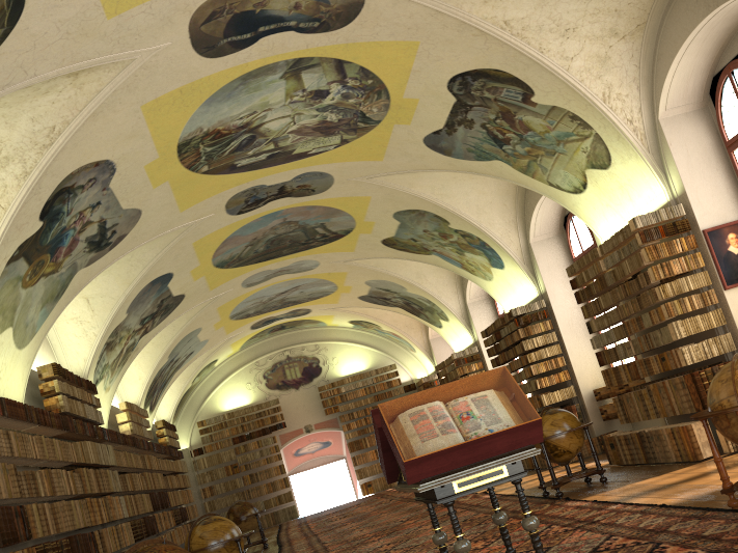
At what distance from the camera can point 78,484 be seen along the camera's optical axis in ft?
52.7

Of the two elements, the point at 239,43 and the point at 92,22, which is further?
the point at 239,43

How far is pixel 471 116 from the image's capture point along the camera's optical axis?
53.8ft

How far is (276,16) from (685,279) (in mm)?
7255

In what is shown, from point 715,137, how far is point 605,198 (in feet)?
8.33

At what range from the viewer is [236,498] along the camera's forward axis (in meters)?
36.7

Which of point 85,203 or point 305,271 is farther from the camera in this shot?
point 305,271

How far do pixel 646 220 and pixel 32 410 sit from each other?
9.95m

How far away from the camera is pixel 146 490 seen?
2413cm

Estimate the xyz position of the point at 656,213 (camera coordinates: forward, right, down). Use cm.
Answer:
(1422, 449, -99)

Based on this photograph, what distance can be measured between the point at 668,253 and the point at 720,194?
53.6 inches

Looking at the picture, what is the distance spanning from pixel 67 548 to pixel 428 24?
31.1 feet

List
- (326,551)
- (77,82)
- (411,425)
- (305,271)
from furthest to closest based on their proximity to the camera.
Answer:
(305,271), (326,551), (77,82), (411,425)

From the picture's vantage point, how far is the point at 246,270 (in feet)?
85.0

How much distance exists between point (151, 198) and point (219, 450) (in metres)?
22.9

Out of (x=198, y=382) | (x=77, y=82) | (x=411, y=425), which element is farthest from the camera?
(x=198, y=382)

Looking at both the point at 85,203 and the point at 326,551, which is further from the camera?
the point at 326,551

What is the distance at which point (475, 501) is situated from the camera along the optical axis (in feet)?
60.9

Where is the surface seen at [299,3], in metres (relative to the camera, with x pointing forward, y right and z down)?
(12.30, -0.92, -3.63)

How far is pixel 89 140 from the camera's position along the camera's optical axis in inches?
516

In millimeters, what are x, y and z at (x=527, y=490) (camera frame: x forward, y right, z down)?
(17792, 3089, 4158)

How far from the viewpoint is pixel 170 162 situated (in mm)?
15763

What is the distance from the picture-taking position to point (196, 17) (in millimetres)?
11724
